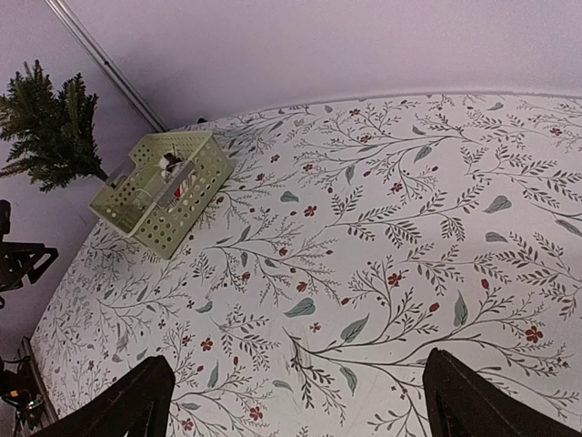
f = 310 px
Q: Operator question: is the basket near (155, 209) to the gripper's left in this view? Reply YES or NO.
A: YES
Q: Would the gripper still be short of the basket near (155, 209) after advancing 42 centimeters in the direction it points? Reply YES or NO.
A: NO
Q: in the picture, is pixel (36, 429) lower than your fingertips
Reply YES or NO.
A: YES
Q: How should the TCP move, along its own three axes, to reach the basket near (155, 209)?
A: 19.4 centimeters left; 7.7 centimeters down; 31.3 centimeters forward
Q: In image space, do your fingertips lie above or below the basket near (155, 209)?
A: below
